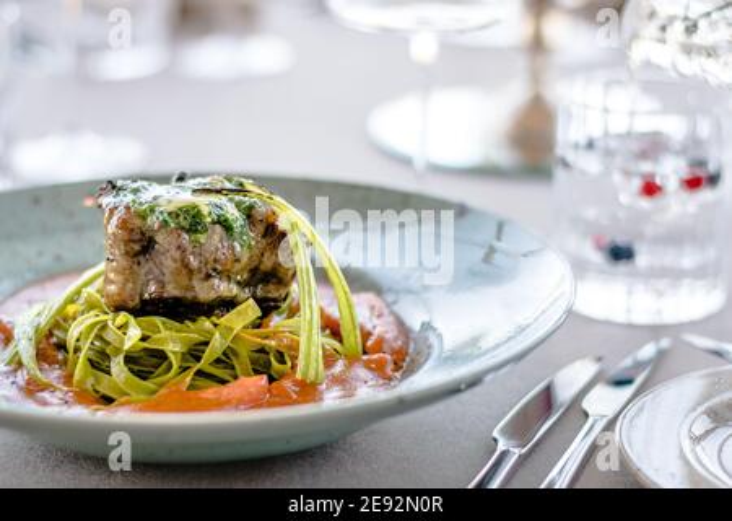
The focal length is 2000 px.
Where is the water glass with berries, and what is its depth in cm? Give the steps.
Position in the image: (641, 196)
Edge pixels: (625, 72), (657, 323)
Size in the image = √((657 - 625)² + (323 - 72)²) = 253 px
Real size ≈ 10.8 cm
Distance from the camera = focal length × real size / size in the image = 2000 × 10.8 / 253 = 85.4 cm
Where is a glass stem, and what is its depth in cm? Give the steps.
Position in the image: (425, 64)
Edge pixels: (420, 173), (425, 31)
Size in the image = √((425 - 420)² + (173 - 31)²) = 142 px
Real size ≈ 6.8 cm
Distance from the camera = focal length × real size / size in the image = 2000 × 6.8 / 142 = 95.8 cm
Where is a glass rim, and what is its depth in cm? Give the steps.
Position in the image: (646, 87)
Edge pixels: (560, 87), (724, 100)
Size in the image = √((724 - 560)² + (100 - 87)²) = 165 px
Real size ≈ 7.1 cm
Distance from the camera = focal length × real size / size in the image = 2000 × 7.1 / 165 = 86.1 cm
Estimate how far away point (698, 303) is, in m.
0.834
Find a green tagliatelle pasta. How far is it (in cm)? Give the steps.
Position in the image: (161, 345)
Edge pixels: (18, 342), (340, 349)
Size in the image = √((340 - 18)² + (349 - 342)²) = 322 px
Real size ≈ 11.6 cm
Distance from the camera = focal length × real size / size in the image = 2000 × 11.6 / 322 = 72.0 cm
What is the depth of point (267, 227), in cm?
72.0
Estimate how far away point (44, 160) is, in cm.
107.4
